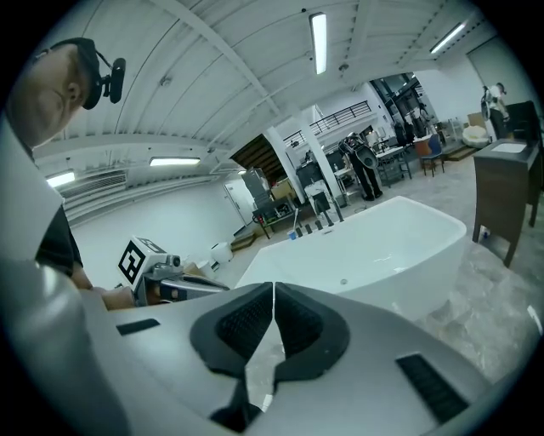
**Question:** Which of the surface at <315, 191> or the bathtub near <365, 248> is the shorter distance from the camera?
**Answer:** the bathtub near <365, 248>

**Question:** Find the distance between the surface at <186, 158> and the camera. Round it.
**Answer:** approx. 2.1 metres

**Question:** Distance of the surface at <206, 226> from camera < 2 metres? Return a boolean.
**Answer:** false

